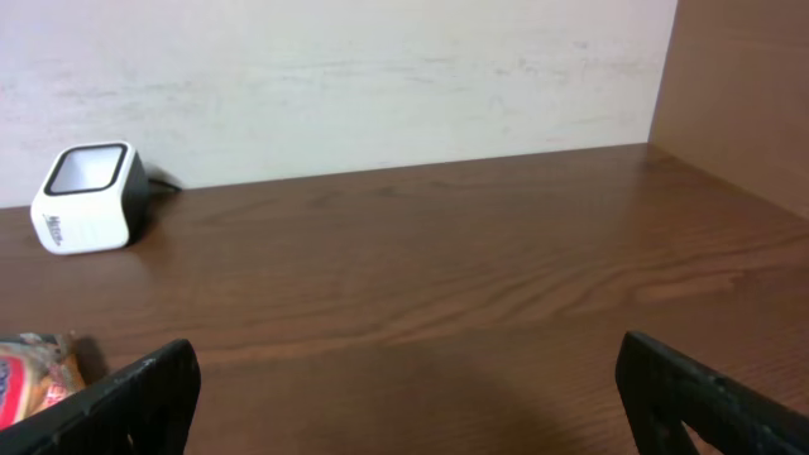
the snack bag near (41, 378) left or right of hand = left
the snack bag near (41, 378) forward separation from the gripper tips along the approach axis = 11.1 cm
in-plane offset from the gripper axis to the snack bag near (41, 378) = 21.7 cm left, then 11.4 cm down
